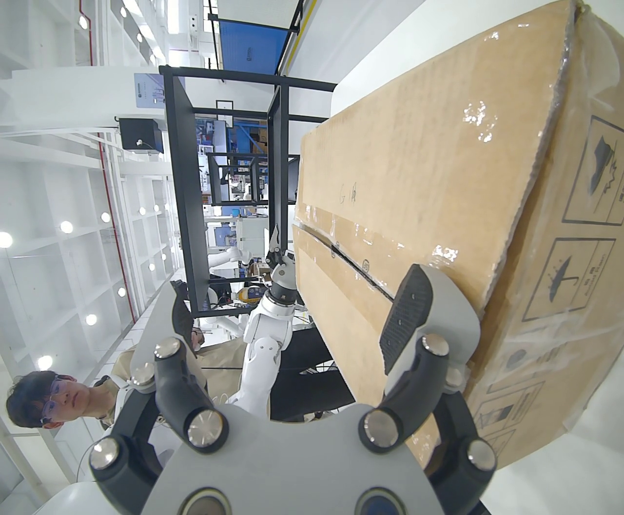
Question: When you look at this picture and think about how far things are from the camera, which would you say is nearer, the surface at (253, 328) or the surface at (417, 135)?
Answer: the surface at (417, 135)

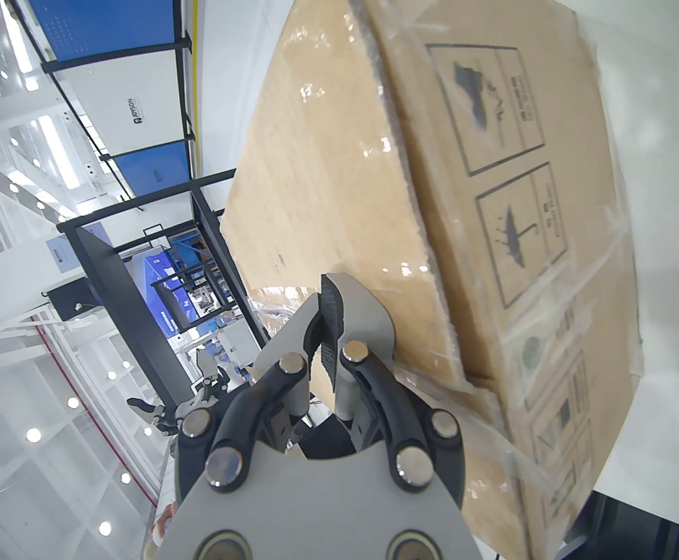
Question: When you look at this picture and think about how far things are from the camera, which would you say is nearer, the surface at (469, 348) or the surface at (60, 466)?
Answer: the surface at (469, 348)

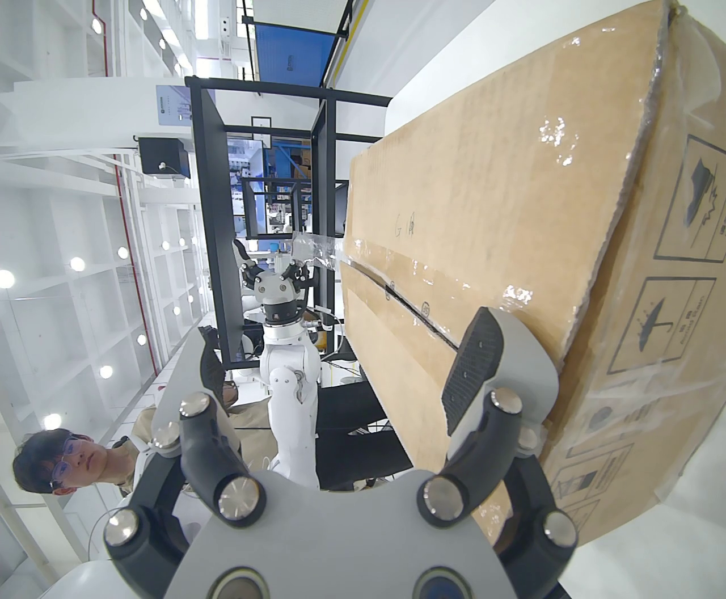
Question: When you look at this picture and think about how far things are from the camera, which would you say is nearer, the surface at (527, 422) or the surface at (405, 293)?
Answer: the surface at (527, 422)

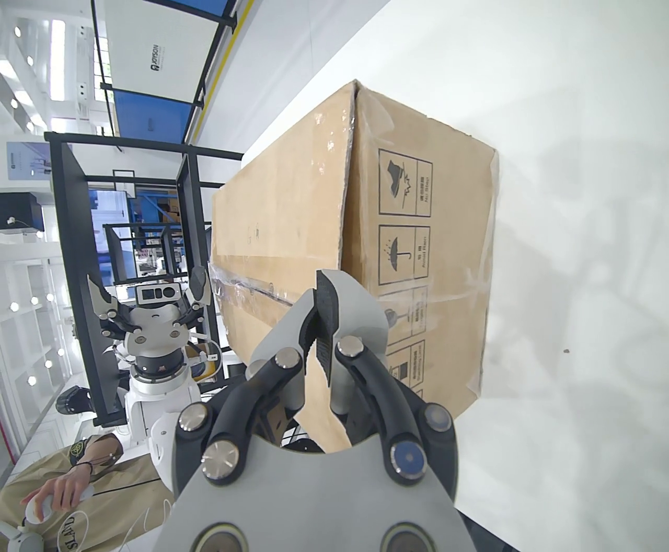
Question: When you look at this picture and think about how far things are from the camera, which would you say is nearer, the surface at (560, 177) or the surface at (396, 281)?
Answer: the surface at (396, 281)

